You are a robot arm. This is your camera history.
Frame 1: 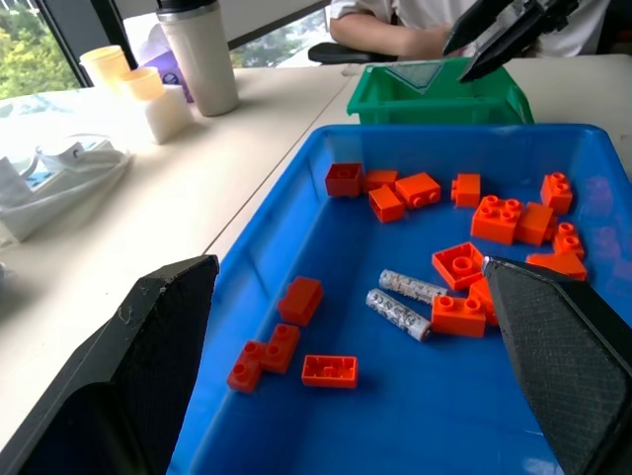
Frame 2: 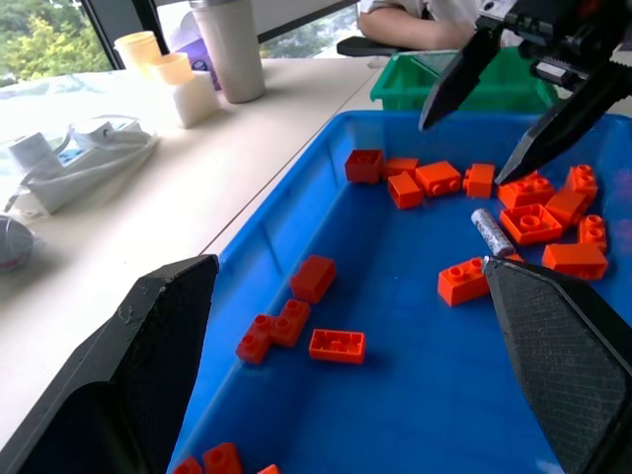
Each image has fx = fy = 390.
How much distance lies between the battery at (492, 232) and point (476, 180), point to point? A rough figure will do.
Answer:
64mm
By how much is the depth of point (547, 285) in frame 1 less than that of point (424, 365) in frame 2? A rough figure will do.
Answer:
143mm
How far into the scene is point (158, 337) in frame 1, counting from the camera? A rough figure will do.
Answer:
67mm
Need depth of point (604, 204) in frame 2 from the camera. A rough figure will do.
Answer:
273mm
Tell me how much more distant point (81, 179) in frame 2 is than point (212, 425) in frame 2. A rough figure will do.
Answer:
236mm
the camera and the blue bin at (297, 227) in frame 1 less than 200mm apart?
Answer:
nope
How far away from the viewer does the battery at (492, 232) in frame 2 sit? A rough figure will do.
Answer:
269mm
